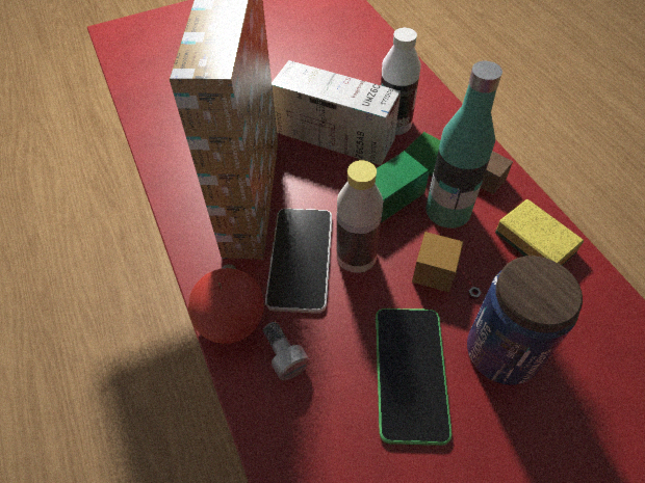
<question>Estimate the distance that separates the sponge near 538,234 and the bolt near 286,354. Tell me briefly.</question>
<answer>~34.6 cm</answer>
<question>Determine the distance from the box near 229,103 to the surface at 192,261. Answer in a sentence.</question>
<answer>My estimate is 27.2 cm.</answer>
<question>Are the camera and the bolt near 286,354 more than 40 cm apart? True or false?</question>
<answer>True.</answer>
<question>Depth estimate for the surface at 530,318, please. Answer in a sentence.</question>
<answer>That's 49.8 cm.</answer>
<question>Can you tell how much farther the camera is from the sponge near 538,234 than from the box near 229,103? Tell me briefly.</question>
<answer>Roughly 19.6 cm.</answer>
